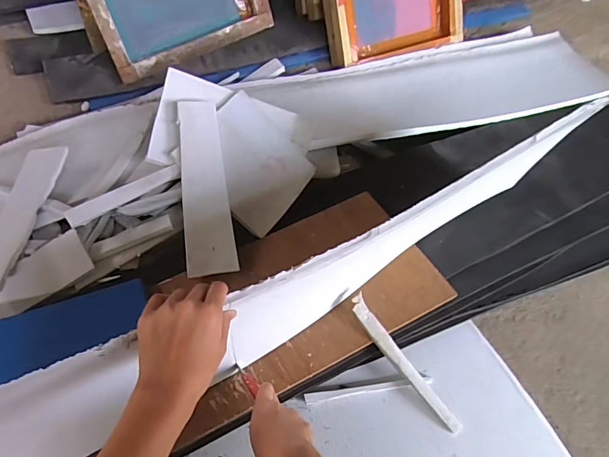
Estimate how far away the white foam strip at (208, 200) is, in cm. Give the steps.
Endpoints: (201, 101), (213, 275)
Physical size: about 27.2 cm
Size in pixels = sqrt((213 - 201)^2 + (275 - 101)^2) = 174 px
Focal length: about 430 px
Depth = focal length * physical size / size in pixels = 430 * 27.2 / 174 = 67.2 cm
